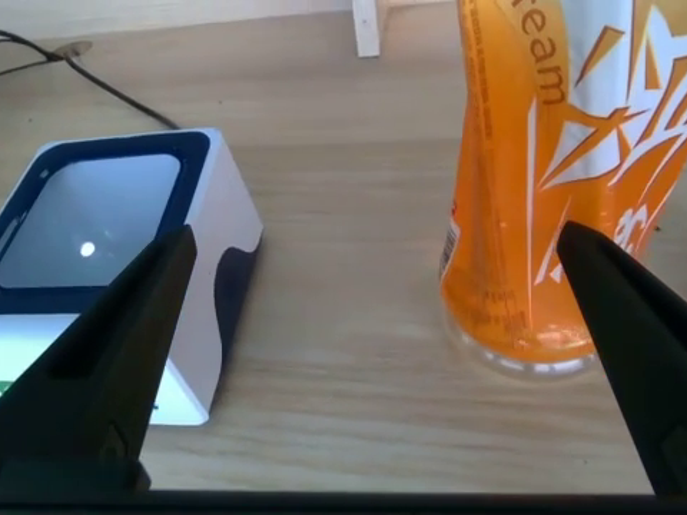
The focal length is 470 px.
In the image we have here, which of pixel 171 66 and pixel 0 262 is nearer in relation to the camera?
pixel 0 262

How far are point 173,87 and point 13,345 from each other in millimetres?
291

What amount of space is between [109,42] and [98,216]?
14.17 inches

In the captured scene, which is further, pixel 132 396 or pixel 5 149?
pixel 5 149

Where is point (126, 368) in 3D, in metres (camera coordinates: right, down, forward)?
(-0.037, 0.019, 0.081)

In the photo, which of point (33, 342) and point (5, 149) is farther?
point (5, 149)

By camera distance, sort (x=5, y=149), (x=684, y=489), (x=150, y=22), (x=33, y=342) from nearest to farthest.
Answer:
(x=684, y=489) < (x=33, y=342) < (x=5, y=149) < (x=150, y=22)

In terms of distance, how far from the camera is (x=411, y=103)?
1.011 feet

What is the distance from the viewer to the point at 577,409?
0.535 ft

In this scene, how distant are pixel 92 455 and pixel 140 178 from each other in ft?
0.531

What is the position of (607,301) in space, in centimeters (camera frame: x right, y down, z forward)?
(5.6, 0.9, 9.8)

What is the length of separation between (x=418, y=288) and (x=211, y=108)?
0.798 feet

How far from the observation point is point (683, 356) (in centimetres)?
7.8

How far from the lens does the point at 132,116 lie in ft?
1.228

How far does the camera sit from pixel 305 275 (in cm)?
23.0

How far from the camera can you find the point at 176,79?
40.2 cm

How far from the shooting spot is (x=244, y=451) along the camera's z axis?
17.3cm

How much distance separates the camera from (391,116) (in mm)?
304

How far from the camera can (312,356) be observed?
0.195m

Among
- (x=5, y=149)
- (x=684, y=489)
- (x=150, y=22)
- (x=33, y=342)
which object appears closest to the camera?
(x=684, y=489)

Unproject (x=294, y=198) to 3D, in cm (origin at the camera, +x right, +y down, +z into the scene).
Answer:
(-2.9, -3.5, 27.3)

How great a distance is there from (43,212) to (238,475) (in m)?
0.139

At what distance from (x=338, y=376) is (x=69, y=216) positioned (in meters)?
0.139
